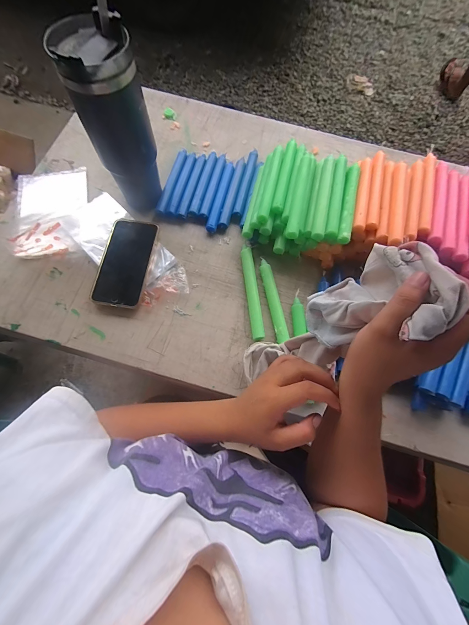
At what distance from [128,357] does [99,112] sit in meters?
0.327

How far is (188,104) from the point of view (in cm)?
59.4

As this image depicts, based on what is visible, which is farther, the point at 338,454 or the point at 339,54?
the point at 339,54

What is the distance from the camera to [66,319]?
424 millimetres

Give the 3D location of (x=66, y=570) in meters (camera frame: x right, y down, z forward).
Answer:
(-0.102, 0.157, 0.164)

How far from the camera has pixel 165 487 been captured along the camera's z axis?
0.239 m

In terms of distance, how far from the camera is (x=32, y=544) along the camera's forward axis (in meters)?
0.170

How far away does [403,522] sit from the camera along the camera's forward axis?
0.707 m

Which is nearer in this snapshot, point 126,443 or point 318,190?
point 126,443

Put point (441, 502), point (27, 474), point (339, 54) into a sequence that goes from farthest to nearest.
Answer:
point (339, 54) > point (441, 502) > point (27, 474)

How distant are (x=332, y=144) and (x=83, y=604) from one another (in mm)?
738

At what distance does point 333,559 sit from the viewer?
0.763 feet

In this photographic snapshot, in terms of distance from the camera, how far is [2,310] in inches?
16.60

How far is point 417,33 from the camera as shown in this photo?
1831 mm

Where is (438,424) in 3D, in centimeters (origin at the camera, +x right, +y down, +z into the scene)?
(30.2, 16.5, 39.9)

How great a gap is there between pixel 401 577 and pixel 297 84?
212.3 centimetres

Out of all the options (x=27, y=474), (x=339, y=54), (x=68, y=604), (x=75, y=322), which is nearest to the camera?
(x=68, y=604)

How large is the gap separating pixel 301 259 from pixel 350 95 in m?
1.755

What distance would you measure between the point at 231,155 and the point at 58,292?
41.5 cm

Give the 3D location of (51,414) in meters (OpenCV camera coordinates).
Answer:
(-0.192, 0.107, 0.283)

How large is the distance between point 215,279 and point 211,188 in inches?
7.20

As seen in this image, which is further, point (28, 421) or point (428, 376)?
point (428, 376)

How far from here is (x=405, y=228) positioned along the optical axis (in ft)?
1.342
